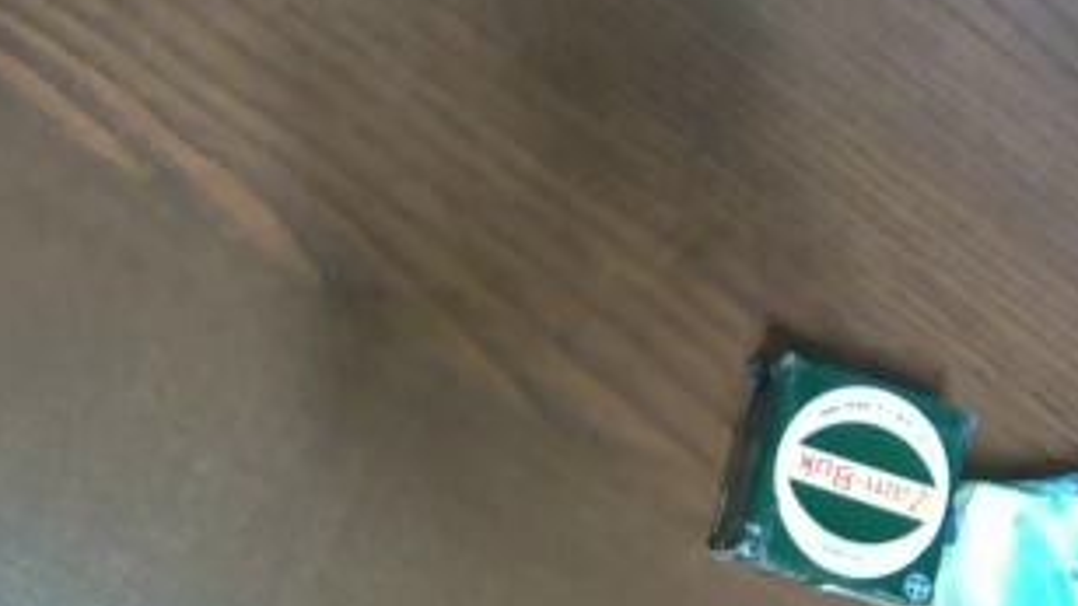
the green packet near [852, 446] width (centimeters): 6.3
